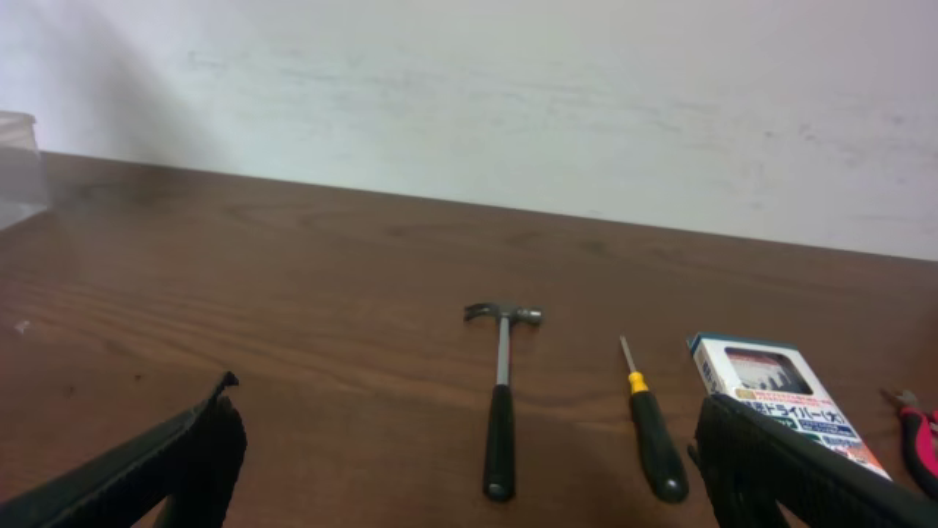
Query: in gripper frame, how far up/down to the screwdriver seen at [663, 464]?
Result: down by 15 centimeters
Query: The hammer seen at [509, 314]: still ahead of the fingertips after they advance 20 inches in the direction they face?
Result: nope
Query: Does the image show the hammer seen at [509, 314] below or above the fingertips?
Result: above
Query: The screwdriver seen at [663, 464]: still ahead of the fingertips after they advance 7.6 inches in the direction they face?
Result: nope
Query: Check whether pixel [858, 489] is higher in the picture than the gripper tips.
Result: nope
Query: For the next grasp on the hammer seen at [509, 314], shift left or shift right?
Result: right
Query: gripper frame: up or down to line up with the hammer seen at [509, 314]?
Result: down
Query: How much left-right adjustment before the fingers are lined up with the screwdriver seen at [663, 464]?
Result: right by 12 centimeters
